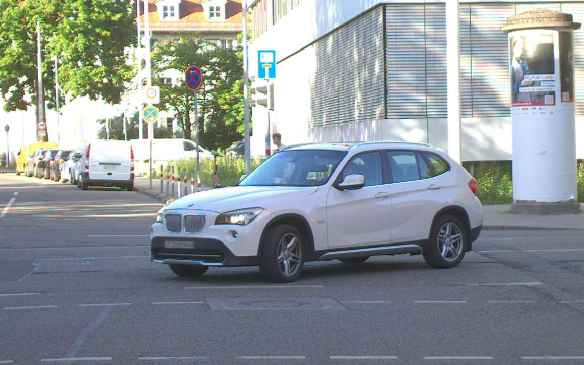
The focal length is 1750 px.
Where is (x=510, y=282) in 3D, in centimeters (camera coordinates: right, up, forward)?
(240, -108, 1915)

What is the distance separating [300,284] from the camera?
1915cm

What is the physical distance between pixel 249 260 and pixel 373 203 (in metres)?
1.74

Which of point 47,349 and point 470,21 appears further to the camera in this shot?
point 470,21

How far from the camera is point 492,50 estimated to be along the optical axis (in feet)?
155

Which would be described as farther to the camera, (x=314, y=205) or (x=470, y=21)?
(x=470, y=21)

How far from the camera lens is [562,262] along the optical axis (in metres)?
22.2

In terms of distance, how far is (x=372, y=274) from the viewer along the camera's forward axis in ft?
66.7

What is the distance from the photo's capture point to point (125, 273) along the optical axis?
20988mm

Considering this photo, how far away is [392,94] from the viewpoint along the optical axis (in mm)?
48447

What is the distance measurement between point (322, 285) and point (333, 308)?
281 cm

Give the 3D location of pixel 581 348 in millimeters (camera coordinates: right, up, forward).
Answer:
(2237, -1277, 13460)

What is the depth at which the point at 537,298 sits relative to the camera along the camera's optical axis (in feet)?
57.4

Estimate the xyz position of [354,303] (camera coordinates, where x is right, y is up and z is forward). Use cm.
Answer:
(60, -116, 1687)

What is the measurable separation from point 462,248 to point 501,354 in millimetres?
7935

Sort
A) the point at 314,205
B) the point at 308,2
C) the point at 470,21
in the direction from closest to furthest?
the point at 314,205, the point at 470,21, the point at 308,2

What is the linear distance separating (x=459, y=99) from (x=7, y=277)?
2797 cm

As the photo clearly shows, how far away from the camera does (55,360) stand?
12785 mm

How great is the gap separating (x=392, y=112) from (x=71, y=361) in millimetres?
36464

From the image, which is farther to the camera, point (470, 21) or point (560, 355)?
point (470, 21)

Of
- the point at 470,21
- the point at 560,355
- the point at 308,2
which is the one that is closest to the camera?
the point at 560,355

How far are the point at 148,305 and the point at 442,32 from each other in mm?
31252

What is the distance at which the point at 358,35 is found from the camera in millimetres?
55350
